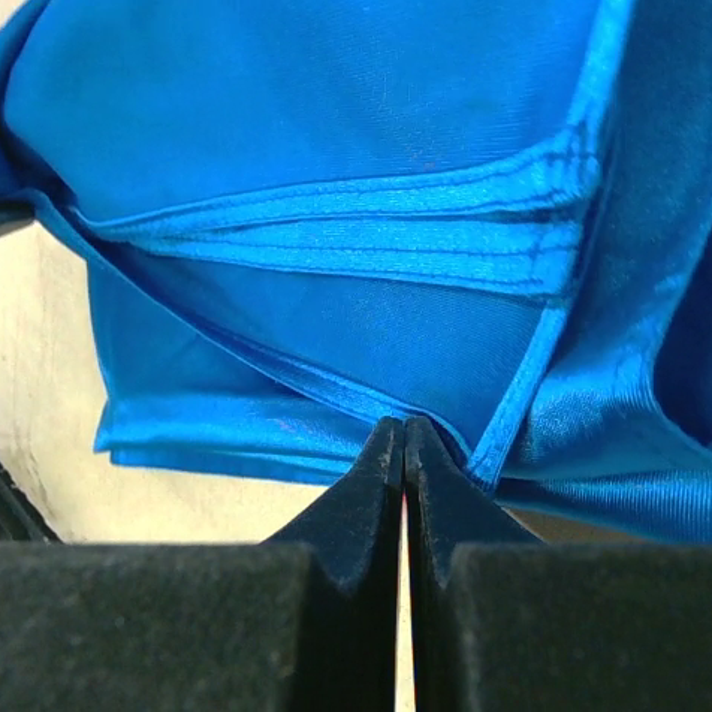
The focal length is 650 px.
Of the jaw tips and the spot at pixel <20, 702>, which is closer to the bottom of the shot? the spot at pixel <20, 702>
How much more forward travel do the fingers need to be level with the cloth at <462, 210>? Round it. about 2 cm
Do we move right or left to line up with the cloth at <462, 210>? right
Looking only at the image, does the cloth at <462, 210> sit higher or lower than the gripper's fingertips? higher
